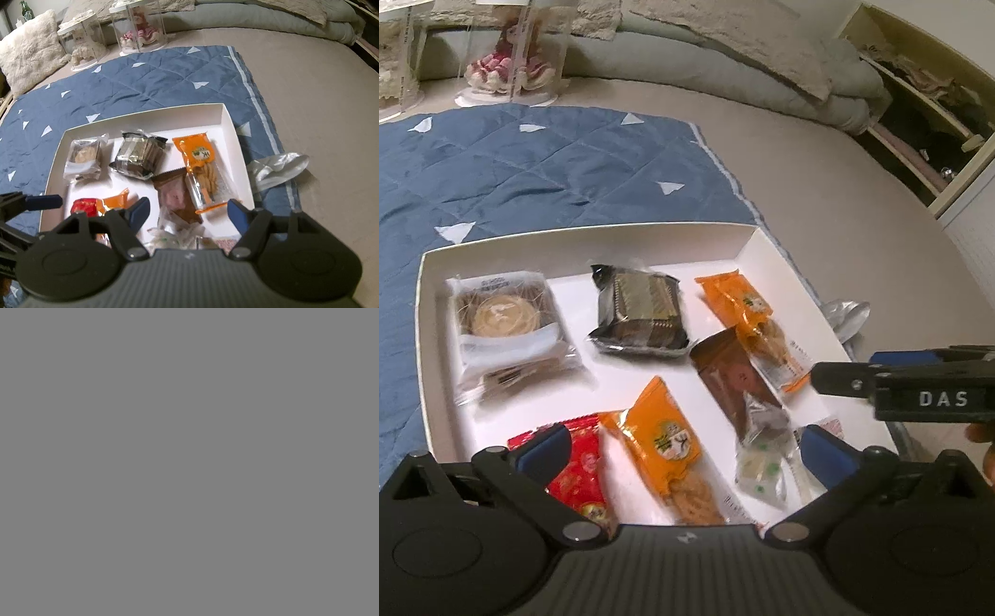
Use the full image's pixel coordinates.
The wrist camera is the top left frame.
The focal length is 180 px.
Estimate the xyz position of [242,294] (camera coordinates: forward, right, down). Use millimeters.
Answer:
(37, 15, 37)

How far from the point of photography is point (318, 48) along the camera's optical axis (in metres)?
0.54

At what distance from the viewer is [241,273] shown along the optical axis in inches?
1.80

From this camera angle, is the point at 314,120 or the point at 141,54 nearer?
the point at 314,120

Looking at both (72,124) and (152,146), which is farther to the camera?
(72,124)

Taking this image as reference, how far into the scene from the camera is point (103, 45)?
0.59 meters

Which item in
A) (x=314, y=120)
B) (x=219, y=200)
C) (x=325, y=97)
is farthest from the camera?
(x=325, y=97)

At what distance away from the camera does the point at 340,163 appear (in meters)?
0.27

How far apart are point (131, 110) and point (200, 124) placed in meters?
0.16

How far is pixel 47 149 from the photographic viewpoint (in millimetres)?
337

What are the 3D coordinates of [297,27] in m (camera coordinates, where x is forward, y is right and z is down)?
(0.581, 0.556, -0.691)

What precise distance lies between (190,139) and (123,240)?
0.721 ft

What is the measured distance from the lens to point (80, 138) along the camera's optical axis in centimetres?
30.6

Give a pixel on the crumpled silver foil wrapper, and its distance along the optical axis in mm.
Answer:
(279,171), 239 mm

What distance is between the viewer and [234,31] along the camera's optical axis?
60.9 cm

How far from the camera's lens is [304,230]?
0.07 meters

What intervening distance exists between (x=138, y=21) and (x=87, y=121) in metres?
0.40

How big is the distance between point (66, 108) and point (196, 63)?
1.290ft
